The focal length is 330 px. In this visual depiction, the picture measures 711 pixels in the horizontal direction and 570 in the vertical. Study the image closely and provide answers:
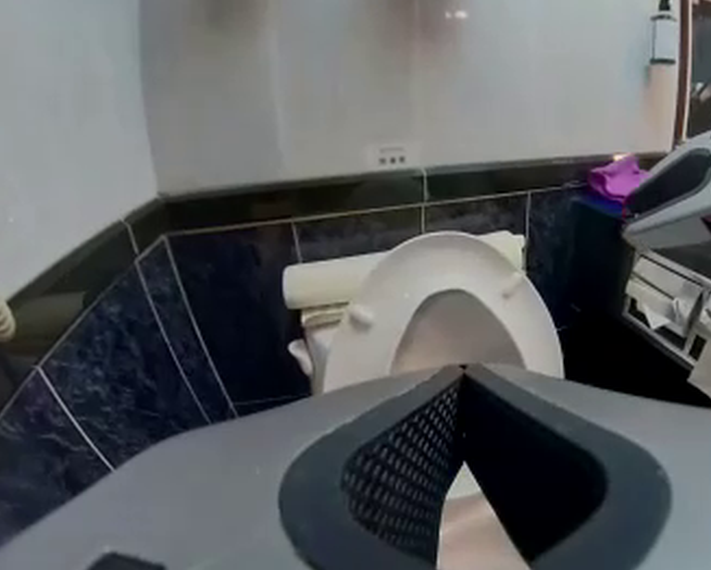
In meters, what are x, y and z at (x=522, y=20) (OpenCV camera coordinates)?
(0.277, -0.471, 0.409)

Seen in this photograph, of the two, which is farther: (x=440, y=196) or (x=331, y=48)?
(x=440, y=196)

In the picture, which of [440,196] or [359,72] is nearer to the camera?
[359,72]

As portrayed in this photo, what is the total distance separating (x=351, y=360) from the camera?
45.5 centimetres

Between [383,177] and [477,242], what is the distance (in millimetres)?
220

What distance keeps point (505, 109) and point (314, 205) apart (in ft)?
1.283

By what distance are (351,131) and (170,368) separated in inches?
19.19

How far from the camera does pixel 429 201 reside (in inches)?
22.71

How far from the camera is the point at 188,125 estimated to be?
49.2 cm

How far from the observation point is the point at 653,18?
0.360 meters

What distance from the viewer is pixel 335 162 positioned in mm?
534

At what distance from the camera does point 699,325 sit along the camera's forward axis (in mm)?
352

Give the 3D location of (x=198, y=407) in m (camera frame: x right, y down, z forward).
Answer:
(-0.291, 0.230, 0.626)

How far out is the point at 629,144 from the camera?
21.09 inches

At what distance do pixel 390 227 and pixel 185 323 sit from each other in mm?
419

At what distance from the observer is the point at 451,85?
474 millimetres

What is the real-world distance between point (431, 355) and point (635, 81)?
29.20 inches

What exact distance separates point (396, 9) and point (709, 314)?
2.343ft

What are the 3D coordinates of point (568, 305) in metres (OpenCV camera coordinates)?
(0.538, 0.078, 0.744)

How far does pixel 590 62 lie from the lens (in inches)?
17.40

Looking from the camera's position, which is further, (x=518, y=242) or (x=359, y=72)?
(x=518, y=242)
